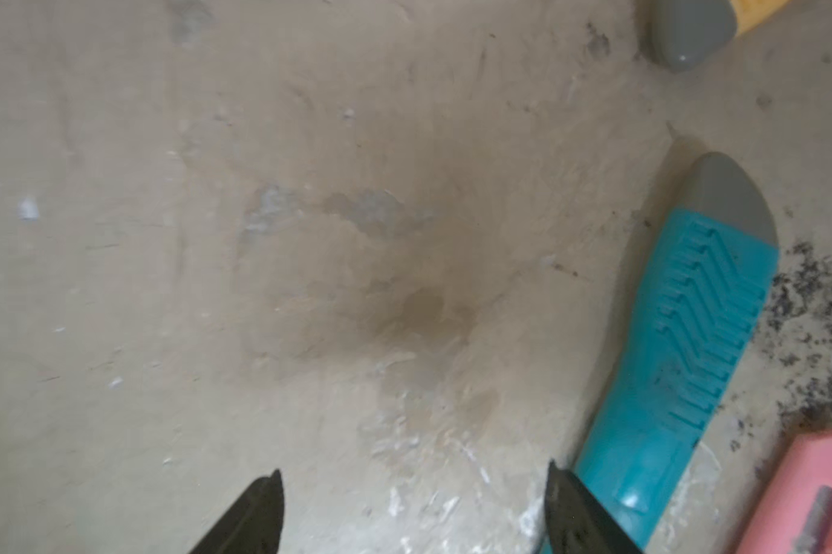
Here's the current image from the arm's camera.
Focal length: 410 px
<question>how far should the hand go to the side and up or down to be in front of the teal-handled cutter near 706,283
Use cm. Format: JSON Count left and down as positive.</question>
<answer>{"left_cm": -8.8, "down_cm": -2.9}</answer>
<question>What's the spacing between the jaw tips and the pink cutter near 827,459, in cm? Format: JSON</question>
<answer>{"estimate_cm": 13.2}</answer>
